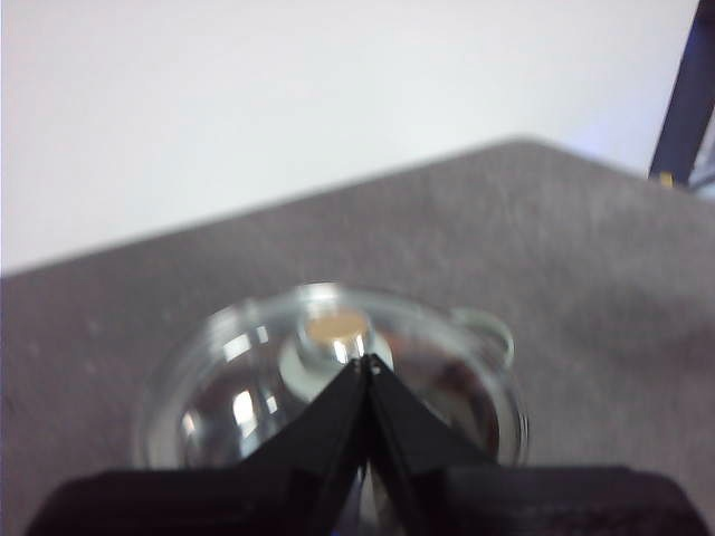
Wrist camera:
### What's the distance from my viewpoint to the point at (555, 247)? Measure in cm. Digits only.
76.7

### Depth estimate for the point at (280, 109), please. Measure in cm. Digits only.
83.1

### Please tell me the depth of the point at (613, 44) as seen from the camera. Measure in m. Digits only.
1.249

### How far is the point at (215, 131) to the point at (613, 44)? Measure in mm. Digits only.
1017

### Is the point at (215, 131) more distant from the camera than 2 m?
No

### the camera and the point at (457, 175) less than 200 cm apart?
Yes

